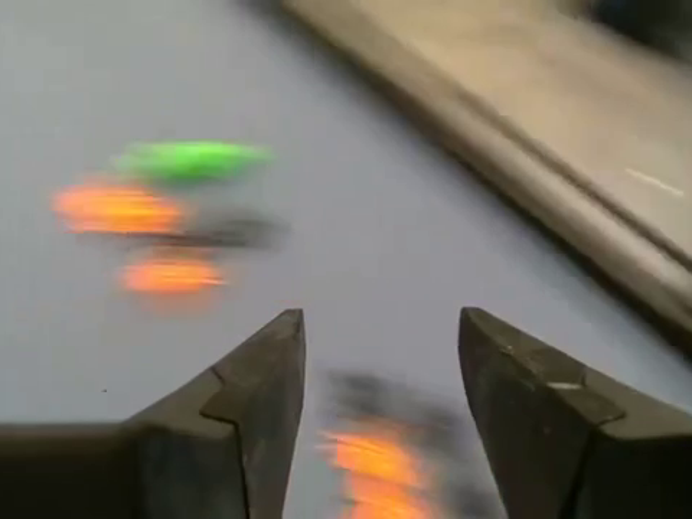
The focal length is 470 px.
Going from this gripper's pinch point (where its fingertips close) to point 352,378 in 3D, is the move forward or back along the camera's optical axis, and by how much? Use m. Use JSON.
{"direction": "forward", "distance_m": 0.107}

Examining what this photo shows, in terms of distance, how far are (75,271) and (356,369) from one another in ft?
0.465

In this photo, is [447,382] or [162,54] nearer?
[447,382]

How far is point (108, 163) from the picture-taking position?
26.0 centimetres

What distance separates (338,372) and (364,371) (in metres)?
0.012

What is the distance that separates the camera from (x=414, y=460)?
19.9 cm

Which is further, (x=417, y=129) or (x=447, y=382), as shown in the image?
(x=417, y=129)

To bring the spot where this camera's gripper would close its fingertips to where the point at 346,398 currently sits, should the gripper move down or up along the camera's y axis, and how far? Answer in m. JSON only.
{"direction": "down", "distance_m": 0.044}

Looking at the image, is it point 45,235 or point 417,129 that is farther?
point 417,129

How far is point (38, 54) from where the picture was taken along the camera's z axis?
300 millimetres

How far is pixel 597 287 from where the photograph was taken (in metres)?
0.272

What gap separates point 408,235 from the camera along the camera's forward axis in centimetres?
27.1

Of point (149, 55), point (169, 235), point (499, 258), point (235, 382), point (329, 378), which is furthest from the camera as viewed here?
point (149, 55)

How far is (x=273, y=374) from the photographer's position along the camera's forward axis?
73 millimetres

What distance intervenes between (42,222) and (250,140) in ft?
0.405

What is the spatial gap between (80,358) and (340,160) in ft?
0.593

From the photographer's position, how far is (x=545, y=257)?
0.916ft

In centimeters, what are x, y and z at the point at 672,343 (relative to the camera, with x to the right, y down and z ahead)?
(17.7, 4.6, 25.6)

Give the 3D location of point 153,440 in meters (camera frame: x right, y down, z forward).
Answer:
(-0.015, 0.014, 0.036)

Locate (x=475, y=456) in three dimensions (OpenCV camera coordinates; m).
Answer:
(0.056, 0.086, 0.206)

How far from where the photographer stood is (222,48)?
0.338m

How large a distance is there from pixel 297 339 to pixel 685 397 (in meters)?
0.242

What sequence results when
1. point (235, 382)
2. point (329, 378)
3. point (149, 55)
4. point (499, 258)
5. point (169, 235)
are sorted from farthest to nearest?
point (149, 55), point (499, 258), point (169, 235), point (329, 378), point (235, 382)

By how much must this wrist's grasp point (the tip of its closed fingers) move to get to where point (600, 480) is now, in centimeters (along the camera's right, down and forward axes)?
(2.4, 0.9, -5.0)

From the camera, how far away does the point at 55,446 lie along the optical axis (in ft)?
0.112

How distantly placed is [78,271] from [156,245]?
0.037 m

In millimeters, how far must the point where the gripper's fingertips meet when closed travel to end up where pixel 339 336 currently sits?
120
